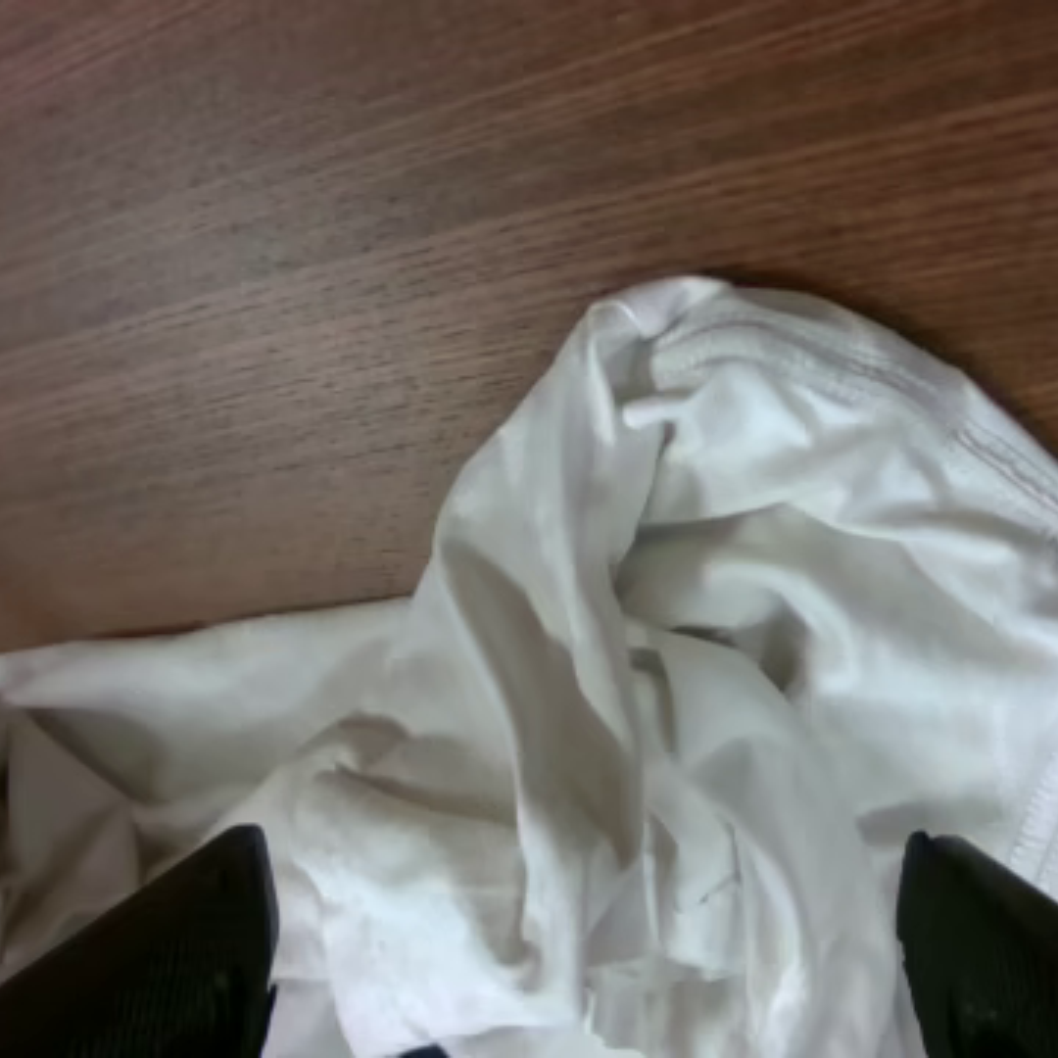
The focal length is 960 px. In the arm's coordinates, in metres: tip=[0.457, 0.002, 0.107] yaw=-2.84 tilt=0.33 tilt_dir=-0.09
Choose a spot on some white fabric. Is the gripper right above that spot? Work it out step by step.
White fabric: pixel (783, 636)
Spot straight below the gripper: (765, 557)
Offset right in the picture ≈ 0.004 m
Offset up in the picture ≈ -0.019 m
Picture right, in the arm's axes = (cos(yaw), sin(yaw)) = (cos(-2.84), sin(-2.84)) = (-0.955, -0.297)
Picture up, in the arm's axes = (-sin(yaw), cos(yaw)) = (0.297, -0.955)
Move = offset right × picture right + offset up × picture up = 0.004 × (-0.955, -0.297) + (-0.019) × (0.297, -0.955) = (-0.009, 0.017) m
Goal = tip + move = (0.457, 0.002) + (-0.009, 0.017) = (0.448, 0.019) m
Distance to move = √((-0.009)² + 0.017²) = 0.019 m
Lined up (within 0.02 m)? 0.019 < 0.02, so yes
